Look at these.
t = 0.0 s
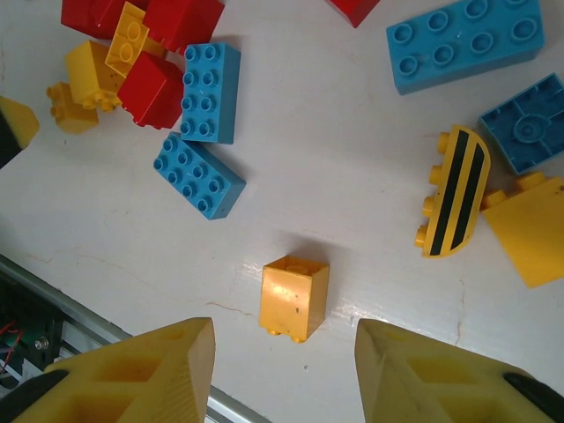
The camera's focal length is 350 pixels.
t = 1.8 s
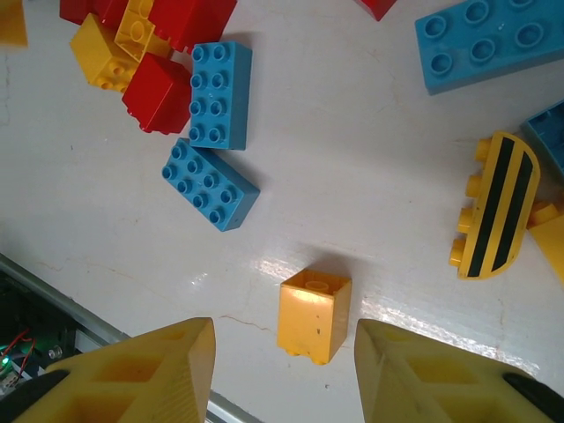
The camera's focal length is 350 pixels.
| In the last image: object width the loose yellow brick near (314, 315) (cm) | 4 |
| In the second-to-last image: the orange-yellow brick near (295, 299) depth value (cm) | 20 |
